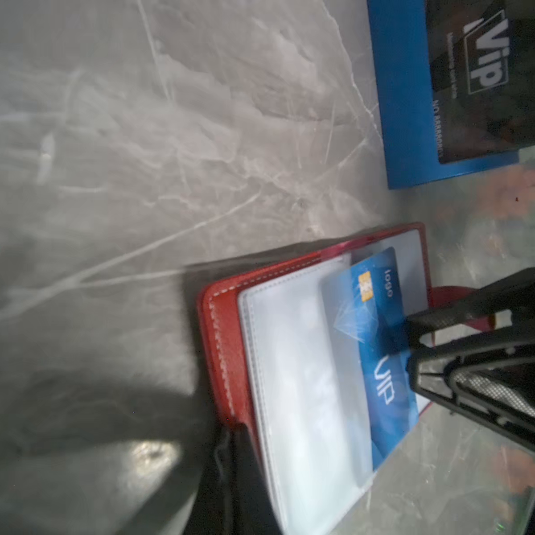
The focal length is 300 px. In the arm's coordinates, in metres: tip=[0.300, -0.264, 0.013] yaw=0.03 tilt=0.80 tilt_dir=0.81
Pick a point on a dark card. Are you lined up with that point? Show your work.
Dark card: at (495, 69)
Spot straight below the gripper: (234, 434)
Gap right in the image: about 0.120 m
Gap up in the image: about 0.139 m
Image right, in the arm's axes = (cos(yaw), sin(yaw)) = (cos(0.03), sin(0.03)) = (1.000, 0.030)
Image up, in the arm's axes = (-sin(yaw), cos(yaw)) = (-0.030, 1.000)
Move = gap right * image right + gap up * image up = 0.120 * (1.000, 0.030) + 0.139 * (-0.030, 1.000) = (0.116, 0.143) m
New position = tip + move = (0.300, -0.264) + (0.116, 0.143) = (0.416, -0.121) m
Length of the move = sqrt(0.116^2 + 0.143^2) = 0.184 m
Lined up (within 0.02 m)? 0.184 >= 0.02, so no
